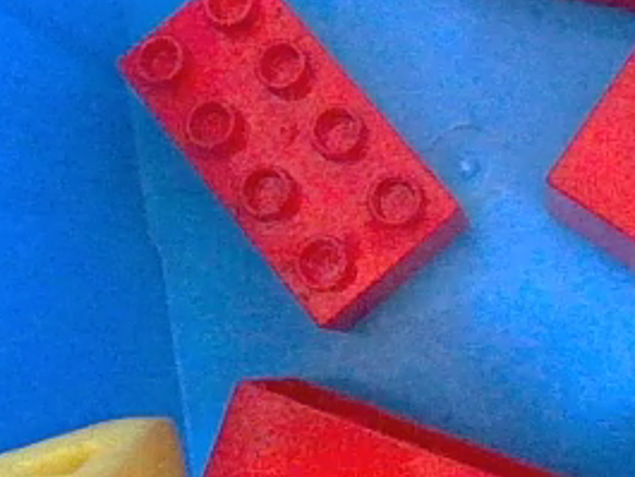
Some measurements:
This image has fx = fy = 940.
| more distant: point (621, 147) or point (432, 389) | point (432, 389) |
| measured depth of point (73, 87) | 175 mm |
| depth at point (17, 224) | 149 mm |
